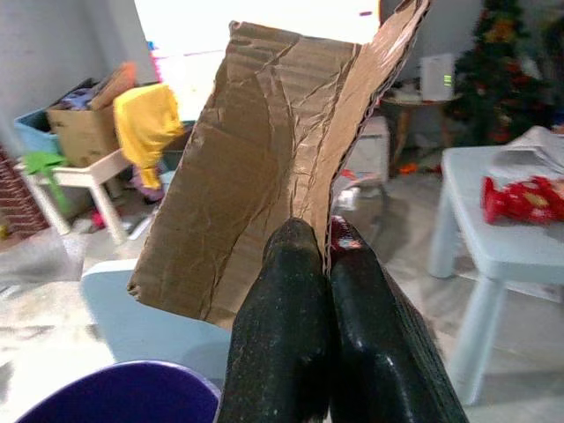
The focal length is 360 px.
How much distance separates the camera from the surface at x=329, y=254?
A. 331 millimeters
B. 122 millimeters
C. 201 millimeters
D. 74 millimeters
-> D.
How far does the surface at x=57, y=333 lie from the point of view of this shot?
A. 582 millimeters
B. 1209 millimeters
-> B.
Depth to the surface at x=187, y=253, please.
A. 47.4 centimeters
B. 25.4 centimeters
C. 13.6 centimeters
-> C.
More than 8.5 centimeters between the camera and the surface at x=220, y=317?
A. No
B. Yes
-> B.
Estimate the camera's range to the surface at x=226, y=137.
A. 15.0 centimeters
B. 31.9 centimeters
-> A.
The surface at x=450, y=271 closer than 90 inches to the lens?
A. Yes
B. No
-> A.
